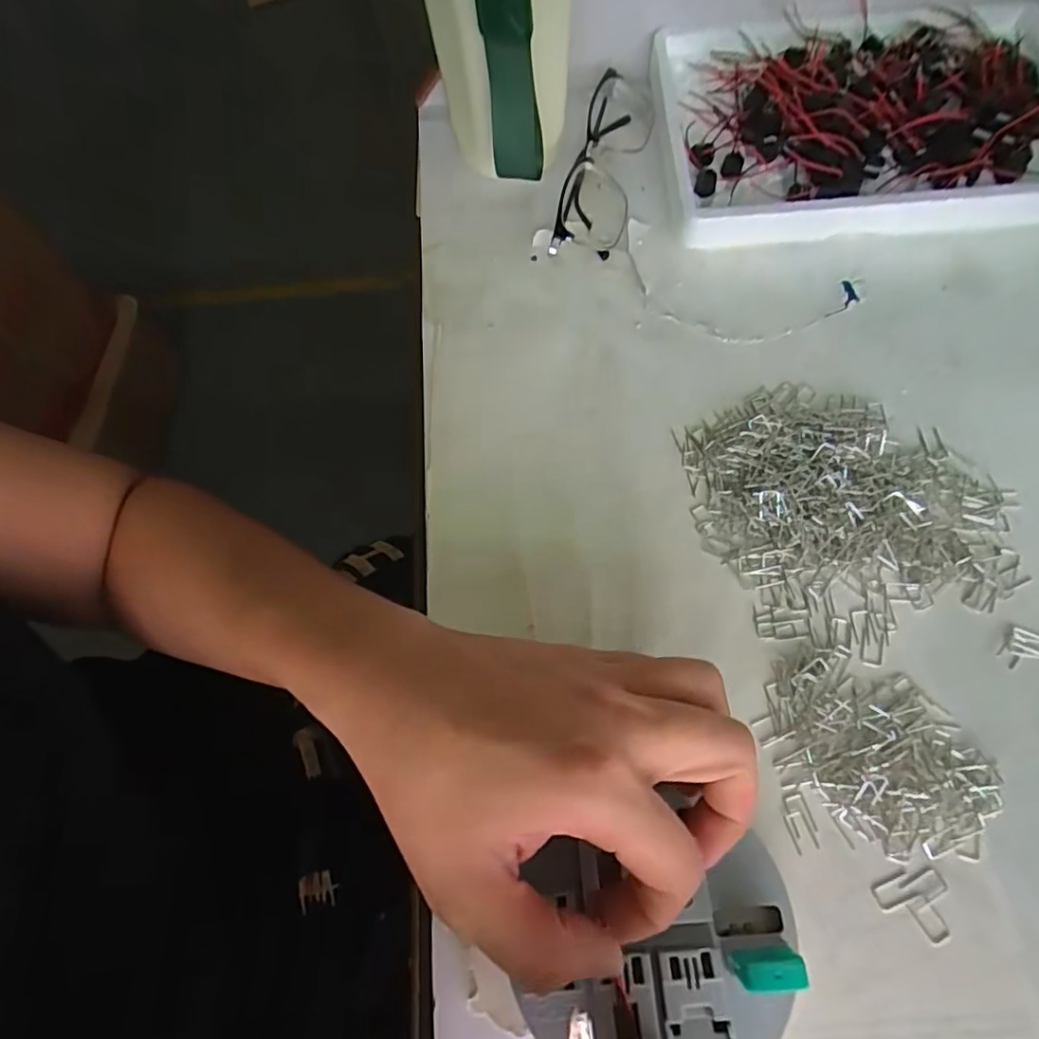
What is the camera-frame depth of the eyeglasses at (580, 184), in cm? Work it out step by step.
Opposite edges: (607, 69), (559, 249)
Actual size across the view ≈ 11.5 cm
Size in pixels = √((607 − 559)² + (249 − 69)²) = 186 px
Focal length ≈ 610 px
Depth = focal length × actual size / size in pixels = 610 × 11.5 / 186 = 37.7 cm
